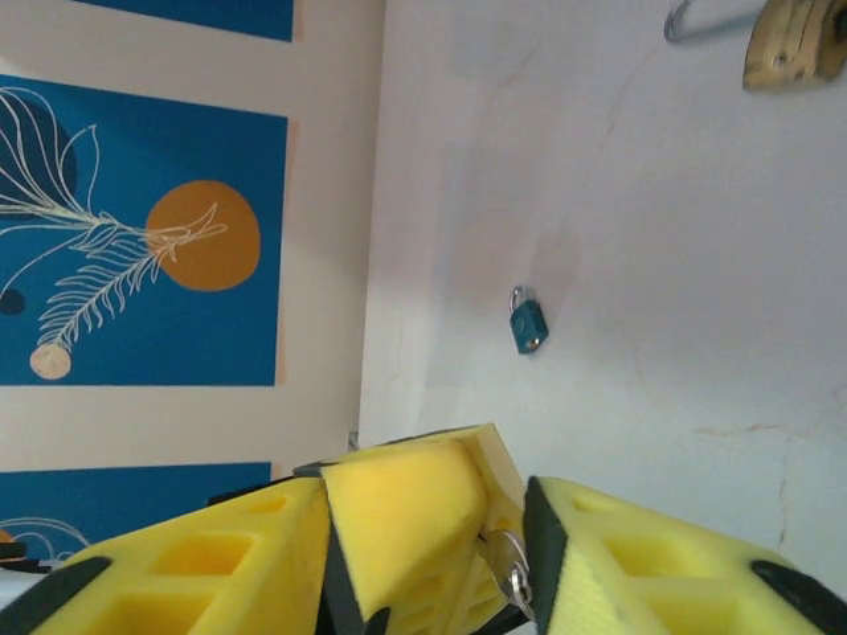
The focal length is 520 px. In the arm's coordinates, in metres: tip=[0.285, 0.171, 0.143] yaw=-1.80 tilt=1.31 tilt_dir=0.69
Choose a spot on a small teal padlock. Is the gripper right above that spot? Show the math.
Small teal padlock: pixel (527, 322)
Going straight down, the gripper lands: right of the image
Error right in the image ≈ -0.178 m
Error up in the image ≈ 0.065 m
Image right, in the arm's axes = (cos(yaw), sin(yaw)) = (cos(-1.80), sin(-1.80)) = (-0.227, -0.974)
Image up, in the arm's axes = (-sin(yaw), cos(yaw)) = (0.974, -0.227)
Move = error right · image right + error up · image up = -0.178 · (-0.227, -0.974) + 0.065 · (0.974, -0.227) = (0.104, 0.159) m
Goal = tip + move = (0.285, 0.171) + (0.104, 0.159) = (0.389, 0.330) m
Distance to move = √(0.104² + 0.159²) = 0.190 m
Lined up (within 0.02 m)? 0.190 ≥ 0.02, so no
